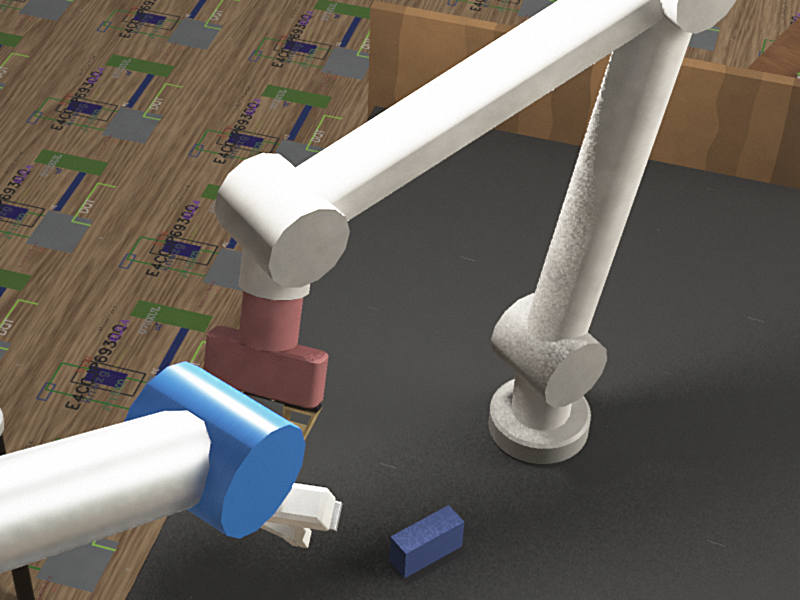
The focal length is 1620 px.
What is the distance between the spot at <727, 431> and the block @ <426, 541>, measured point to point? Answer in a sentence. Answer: As the crow flies, the spot at <727, 431> to the block @ <426, 541> is 0.43 m.
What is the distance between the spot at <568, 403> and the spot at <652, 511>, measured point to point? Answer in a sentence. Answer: As the crow flies, the spot at <568, 403> to the spot at <652, 511> is 0.16 m.
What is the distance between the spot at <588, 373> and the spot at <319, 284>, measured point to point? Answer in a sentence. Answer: As the crow flies, the spot at <588, 373> to the spot at <319, 284> is 0.45 m.
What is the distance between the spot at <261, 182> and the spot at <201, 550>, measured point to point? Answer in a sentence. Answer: As the crow flies, the spot at <261, 182> to the spot at <201, 550> is 0.48 m.
